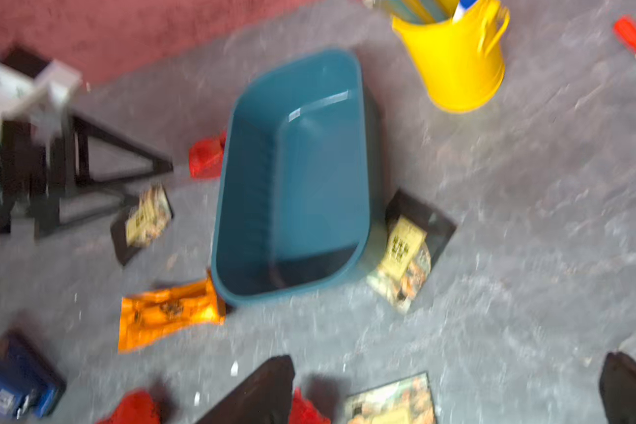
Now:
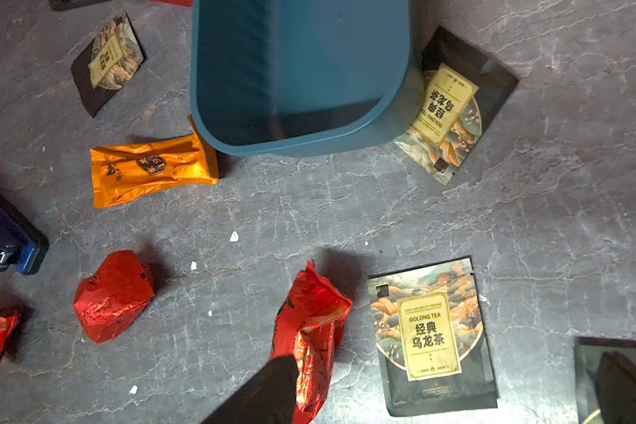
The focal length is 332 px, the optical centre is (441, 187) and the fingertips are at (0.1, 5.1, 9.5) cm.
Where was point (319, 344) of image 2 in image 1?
out of view
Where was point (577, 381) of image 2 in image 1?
out of view
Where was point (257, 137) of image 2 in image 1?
[259, 285]
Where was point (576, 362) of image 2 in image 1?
out of view
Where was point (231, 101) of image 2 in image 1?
[241, 255]
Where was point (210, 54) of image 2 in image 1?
[228, 224]
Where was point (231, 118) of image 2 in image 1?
[239, 269]
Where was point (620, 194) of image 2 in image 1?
[534, 313]
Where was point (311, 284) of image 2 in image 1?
[297, 407]
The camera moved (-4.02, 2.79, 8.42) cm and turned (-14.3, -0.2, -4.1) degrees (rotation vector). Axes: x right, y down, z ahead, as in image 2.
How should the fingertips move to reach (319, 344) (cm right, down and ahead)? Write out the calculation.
Same point in image 1: out of view, so can't triangulate
Depth ≈ 21.8 cm
Right of the camera ≈ -8.0 cm
Down from the camera ≈ 9.7 cm
Offset = (right, down, depth) - fingertips = (-8.0, 9.7, 21.8) - (0.1, 5.1, 9.5) = (-8.1, 4.6, 12.3) cm
Is that point where the fingertips would close? no
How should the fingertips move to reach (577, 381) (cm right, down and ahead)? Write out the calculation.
Same point in image 1: out of view, so can't triangulate
Depth ≈ 20.5 cm
Right of the camera ≈ 8.5 cm
Down from the camera ≈ 11.2 cm
Offset = (right, down, depth) - fingertips = (8.5, 11.2, 20.5) - (0.1, 5.1, 9.5) = (8.4, 6.1, 11.0) cm
Is that point where the fingertips would close? no
